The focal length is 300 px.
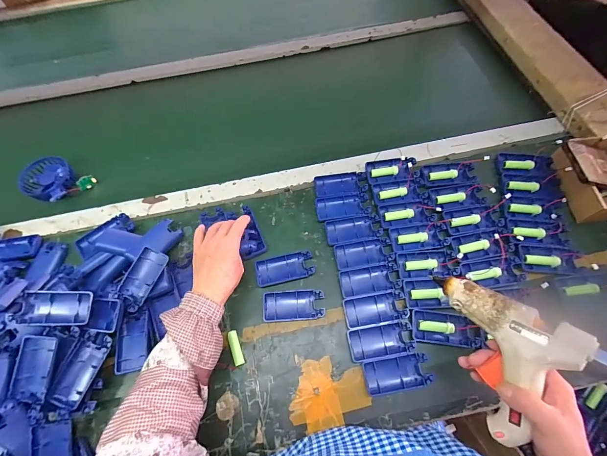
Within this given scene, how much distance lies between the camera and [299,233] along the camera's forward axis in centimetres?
53.0

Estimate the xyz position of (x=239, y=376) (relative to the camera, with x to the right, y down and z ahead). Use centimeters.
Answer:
(-9.4, 21.6, 44.3)

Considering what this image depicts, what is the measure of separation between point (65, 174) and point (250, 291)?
1.448 feet

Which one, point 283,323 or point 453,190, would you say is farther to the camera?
point 453,190

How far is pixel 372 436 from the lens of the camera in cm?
32.9

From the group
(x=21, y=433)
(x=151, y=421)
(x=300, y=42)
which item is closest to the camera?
(x=151, y=421)

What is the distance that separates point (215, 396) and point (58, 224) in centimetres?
41.6

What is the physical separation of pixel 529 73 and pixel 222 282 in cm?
74.5

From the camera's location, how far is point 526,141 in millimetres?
582

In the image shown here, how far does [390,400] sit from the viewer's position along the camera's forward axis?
1.378 ft

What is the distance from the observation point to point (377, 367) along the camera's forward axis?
17.11 inches

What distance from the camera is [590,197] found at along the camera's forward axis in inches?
18.71

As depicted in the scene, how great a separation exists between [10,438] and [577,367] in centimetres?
64.4

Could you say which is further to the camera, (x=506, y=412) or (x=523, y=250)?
(x=523, y=250)

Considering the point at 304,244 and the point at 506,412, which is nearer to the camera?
the point at 506,412

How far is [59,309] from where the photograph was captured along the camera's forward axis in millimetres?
428

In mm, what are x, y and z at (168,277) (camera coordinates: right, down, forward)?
(-218, 80, 490)

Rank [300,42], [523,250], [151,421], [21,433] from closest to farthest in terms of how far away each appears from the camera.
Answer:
[151,421] → [21,433] → [523,250] → [300,42]

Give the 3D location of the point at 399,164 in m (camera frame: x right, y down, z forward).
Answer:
(0.177, -0.117, 0.561)

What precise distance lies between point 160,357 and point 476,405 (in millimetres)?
418

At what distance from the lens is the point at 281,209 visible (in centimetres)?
55.0

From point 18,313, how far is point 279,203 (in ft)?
1.332

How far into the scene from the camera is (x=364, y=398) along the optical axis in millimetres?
424
